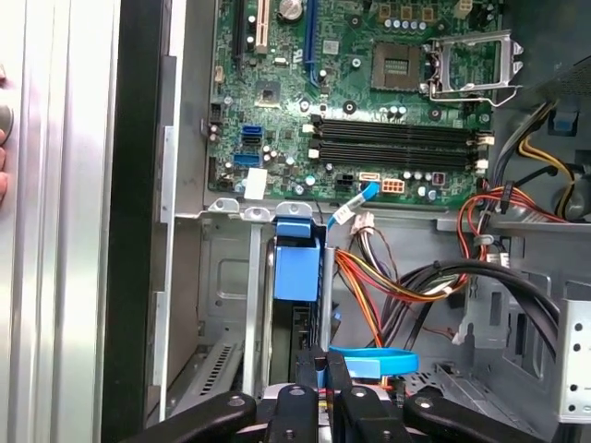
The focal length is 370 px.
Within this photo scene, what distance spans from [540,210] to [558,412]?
158mm

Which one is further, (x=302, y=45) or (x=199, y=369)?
(x=302, y=45)

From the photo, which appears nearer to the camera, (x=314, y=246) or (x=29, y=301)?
(x=314, y=246)

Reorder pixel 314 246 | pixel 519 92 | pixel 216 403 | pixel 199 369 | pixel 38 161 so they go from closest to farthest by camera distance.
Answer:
pixel 216 403
pixel 314 246
pixel 199 369
pixel 519 92
pixel 38 161

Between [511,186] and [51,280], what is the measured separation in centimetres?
41.0

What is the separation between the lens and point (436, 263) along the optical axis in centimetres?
27.8

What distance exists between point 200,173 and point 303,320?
175 millimetres

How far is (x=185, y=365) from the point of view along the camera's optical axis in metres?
0.28

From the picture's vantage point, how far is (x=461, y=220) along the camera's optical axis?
309mm

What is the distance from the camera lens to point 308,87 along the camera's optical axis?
0.32m

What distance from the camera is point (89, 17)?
330 mm

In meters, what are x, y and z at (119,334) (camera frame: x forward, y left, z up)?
(0.164, 0.079, -0.049)

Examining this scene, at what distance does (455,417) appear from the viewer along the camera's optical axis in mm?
98

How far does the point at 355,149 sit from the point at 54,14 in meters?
0.30

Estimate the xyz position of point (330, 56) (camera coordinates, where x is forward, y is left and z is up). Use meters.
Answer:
(0.317, -0.030, 0.148)

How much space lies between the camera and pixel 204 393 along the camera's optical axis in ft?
0.76

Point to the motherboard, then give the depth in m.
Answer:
[370,91], 0.318 m

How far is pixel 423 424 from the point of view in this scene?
0.331 feet
